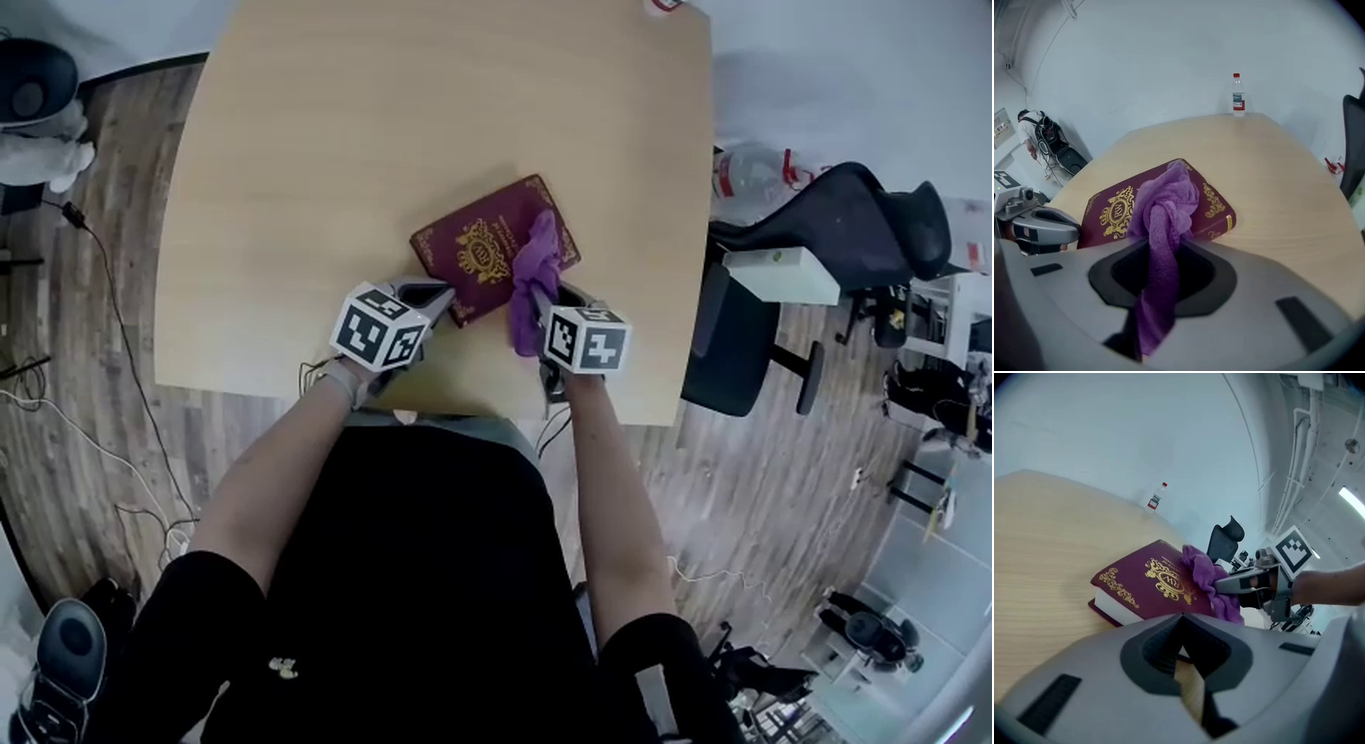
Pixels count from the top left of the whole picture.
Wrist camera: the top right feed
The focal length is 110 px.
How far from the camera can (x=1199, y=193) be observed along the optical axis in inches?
5.94

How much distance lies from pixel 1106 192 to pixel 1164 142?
33.7cm

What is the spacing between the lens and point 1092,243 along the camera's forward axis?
0.117m

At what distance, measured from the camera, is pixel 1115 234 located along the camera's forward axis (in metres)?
0.124

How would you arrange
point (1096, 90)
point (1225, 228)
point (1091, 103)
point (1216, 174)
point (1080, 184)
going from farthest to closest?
point (1091, 103)
point (1096, 90)
point (1080, 184)
point (1216, 174)
point (1225, 228)

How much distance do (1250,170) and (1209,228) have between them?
18.9 cm

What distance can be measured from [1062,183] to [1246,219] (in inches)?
81.53

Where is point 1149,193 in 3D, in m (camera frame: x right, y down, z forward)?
(-0.032, 0.009, 0.117)

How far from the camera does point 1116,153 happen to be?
0.497m

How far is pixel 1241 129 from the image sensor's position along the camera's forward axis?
40.2cm

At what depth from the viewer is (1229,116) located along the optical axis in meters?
0.566

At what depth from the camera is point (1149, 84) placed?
0.562 meters

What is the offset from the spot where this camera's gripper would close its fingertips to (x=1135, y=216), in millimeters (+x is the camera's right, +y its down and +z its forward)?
(-25, -16, 4)

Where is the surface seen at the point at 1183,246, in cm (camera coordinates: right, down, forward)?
(0.4, 5.0, 8.4)

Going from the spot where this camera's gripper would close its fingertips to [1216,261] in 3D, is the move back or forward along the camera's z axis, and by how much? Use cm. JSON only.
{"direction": "back", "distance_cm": 4.5}

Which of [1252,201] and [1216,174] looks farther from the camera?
[1216,174]

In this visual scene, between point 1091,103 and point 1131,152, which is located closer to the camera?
point 1131,152

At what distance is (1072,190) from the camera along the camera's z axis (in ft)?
1.101

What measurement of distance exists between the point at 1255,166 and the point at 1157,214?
0.836ft

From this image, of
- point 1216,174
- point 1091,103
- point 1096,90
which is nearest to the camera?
point 1216,174

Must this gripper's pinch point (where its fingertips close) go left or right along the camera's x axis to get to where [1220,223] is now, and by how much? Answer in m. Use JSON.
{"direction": "right", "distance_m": 0.068}

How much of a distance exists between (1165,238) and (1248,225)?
13.3 centimetres

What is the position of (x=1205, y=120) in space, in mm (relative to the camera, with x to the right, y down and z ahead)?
(156, -370, 570)

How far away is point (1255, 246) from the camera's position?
12.7 cm

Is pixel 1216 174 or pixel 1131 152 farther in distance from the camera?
pixel 1131 152

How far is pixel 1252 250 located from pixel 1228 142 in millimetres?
321

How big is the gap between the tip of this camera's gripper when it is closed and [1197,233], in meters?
0.046
